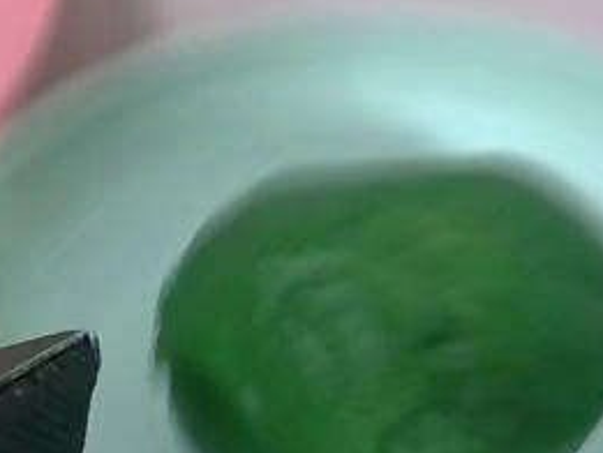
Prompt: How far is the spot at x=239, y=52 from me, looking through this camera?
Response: The camera sees the spot at x=239, y=52 at a depth of 18.6 cm.

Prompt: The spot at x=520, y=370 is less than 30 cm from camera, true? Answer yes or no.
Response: Yes.

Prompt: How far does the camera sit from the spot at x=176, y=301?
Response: The depth of the spot at x=176, y=301 is 13.2 cm.

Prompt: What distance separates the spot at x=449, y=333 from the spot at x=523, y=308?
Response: Between the spot at x=449, y=333 and the spot at x=523, y=308, the distance is 1.2 cm.

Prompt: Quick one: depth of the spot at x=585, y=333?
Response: The spot at x=585, y=333 has a depth from the camera of 12.7 cm.

